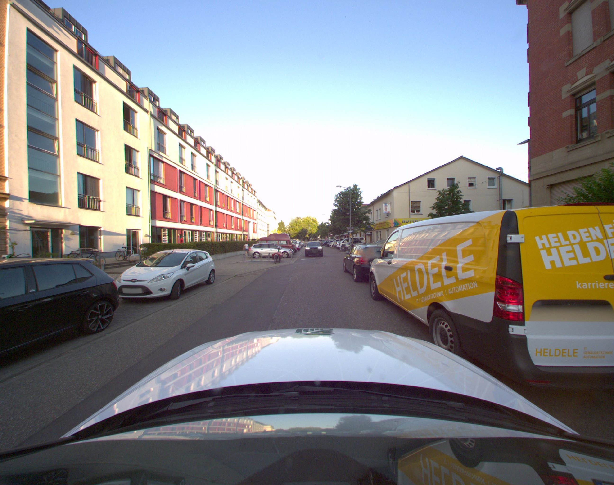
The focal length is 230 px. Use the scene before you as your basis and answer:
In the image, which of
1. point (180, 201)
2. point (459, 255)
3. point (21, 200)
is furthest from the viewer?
point (180, 201)

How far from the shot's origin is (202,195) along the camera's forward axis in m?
33.2

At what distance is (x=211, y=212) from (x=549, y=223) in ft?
128

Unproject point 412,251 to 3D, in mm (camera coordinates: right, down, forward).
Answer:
(1681, 171, 3829)

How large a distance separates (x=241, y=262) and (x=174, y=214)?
13.9m

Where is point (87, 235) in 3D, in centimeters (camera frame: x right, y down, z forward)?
(-1566, -38, 1608)

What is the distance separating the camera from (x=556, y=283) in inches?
79.2

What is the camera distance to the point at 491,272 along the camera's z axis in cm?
213

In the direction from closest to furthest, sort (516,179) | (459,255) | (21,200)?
(459,255) → (21,200) → (516,179)

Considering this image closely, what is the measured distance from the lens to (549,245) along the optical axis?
2.08m

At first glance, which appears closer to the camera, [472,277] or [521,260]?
[521,260]

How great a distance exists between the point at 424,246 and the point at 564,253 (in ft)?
4.91

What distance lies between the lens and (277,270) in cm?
1281

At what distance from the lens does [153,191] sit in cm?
2280

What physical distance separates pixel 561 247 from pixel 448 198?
2699cm

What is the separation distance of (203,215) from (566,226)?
119ft

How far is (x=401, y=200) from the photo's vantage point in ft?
97.8

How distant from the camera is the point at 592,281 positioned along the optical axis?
2.00 metres

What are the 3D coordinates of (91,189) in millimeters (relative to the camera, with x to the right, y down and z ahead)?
(-15636, -3595, 16308)

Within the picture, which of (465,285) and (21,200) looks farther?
(21,200)

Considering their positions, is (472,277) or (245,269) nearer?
(472,277)

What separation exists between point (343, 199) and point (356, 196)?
1.99 m

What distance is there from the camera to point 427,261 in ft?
10.6
